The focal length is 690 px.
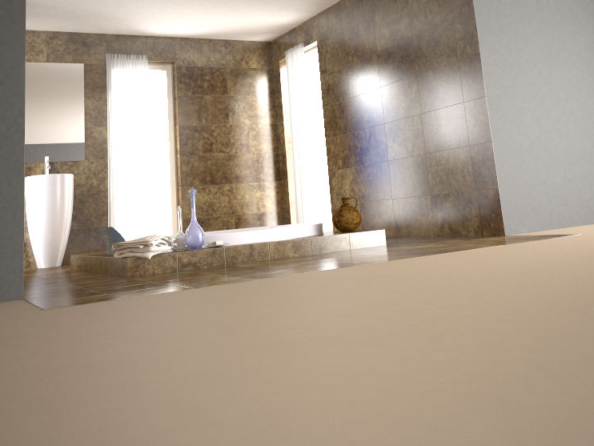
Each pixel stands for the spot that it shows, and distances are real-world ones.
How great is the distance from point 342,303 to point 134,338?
0.69 metres

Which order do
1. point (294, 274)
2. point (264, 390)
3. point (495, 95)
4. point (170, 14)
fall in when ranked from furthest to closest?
point (170, 14), point (495, 95), point (294, 274), point (264, 390)

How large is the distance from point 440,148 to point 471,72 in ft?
2.48

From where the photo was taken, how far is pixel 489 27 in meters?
5.36

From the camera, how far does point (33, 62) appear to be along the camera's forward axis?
24.3ft

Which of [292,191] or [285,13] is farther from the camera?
[292,191]

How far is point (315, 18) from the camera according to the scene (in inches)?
300

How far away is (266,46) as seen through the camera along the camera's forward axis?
868cm

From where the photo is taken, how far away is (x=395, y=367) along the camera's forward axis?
4.68 ft

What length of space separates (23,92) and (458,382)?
128 inches

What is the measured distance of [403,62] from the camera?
6.23m

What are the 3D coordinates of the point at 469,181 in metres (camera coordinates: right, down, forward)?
(1.39, -0.33, 5.61)

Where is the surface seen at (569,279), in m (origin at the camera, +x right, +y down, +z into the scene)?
(0.94, 0.19, 2.44)

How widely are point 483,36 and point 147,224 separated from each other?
14.3ft

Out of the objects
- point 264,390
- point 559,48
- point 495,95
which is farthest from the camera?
point 559,48

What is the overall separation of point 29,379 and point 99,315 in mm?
1092

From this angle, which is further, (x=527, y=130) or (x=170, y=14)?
(x=170, y=14)

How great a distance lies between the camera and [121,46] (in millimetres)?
7850

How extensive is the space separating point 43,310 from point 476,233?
3.50 m

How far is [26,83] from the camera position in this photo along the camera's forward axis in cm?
739

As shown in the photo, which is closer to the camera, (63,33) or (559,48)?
(559,48)

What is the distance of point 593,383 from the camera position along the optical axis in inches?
45.9

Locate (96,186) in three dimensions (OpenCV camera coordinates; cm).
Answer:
(-217, -41, 774)
